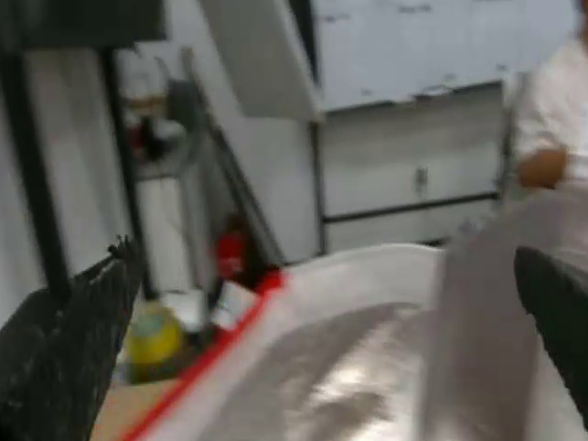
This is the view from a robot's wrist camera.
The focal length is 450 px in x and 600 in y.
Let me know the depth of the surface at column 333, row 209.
Approximately 293cm.
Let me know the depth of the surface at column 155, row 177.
Approximately 171cm.
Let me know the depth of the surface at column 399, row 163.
Approximately 289cm.
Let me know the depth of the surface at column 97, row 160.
Approximately 115cm.
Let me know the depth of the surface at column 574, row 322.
Approximately 10cm.
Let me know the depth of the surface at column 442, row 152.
Approximately 290cm.
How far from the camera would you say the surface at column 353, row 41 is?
The depth is 253cm.
